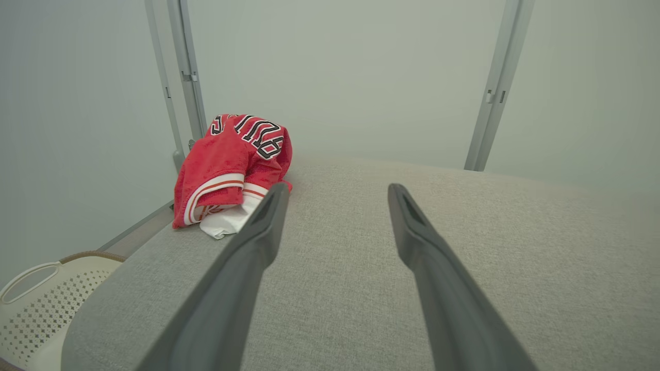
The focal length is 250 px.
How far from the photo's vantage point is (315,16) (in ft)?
2.464

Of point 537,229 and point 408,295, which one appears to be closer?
point 408,295

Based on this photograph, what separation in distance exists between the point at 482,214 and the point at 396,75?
0.544m

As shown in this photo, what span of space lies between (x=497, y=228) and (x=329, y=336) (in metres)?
0.265

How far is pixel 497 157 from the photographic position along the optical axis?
0.807 m

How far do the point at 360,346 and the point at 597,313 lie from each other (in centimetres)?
23.7

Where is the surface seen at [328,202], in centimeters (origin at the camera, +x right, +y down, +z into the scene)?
(-0.1, 3.9, 39.5)

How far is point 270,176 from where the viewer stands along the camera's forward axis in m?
0.368

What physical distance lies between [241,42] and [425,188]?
2.512 ft

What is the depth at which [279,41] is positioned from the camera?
80.5cm

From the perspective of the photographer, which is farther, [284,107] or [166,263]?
[284,107]

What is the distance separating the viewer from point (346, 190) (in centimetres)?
43.0

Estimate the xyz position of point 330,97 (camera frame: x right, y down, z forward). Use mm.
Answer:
(3, -270, 843)

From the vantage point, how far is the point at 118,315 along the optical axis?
0.246 metres

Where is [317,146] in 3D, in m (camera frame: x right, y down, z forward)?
(-0.045, -0.115, 0.931)

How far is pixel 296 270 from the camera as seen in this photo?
0.921 feet

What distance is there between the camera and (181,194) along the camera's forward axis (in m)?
0.350

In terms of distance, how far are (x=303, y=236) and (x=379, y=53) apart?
2.121 feet

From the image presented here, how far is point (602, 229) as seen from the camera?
338mm

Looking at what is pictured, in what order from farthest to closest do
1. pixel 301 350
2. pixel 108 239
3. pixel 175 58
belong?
pixel 175 58
pixel 108 239
pixel 301 350

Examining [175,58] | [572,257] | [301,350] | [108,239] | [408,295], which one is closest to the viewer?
[301,350]

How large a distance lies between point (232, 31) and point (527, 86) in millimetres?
924

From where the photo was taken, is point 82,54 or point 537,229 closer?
point 537,229
